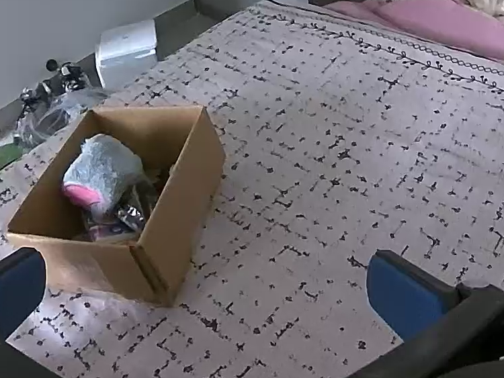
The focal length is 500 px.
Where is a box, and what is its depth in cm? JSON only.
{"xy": [164, 220], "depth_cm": 44.2}
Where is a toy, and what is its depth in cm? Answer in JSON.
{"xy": [100, 176], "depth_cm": 49.3}
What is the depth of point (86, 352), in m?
0.44
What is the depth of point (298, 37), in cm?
78.2
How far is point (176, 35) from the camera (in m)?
1.91
